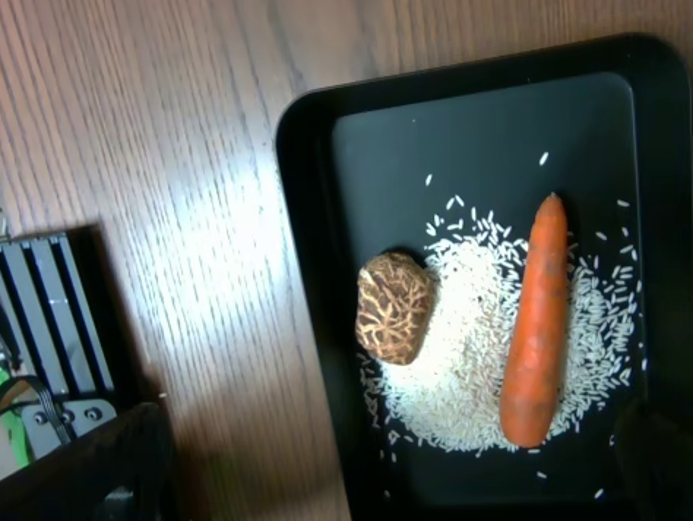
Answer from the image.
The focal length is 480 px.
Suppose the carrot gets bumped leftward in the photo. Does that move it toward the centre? yes
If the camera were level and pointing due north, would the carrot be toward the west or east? east
